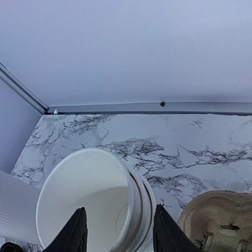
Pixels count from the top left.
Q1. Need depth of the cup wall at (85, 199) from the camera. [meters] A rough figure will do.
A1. 0.16m

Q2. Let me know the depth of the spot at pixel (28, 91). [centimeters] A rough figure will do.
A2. 53cm

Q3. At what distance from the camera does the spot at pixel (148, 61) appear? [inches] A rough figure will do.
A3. 11in

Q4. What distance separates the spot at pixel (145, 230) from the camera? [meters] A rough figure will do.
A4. 0.10m

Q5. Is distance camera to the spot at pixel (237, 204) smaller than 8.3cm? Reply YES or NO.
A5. NO

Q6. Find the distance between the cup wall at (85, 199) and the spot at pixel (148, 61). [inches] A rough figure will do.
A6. 9in

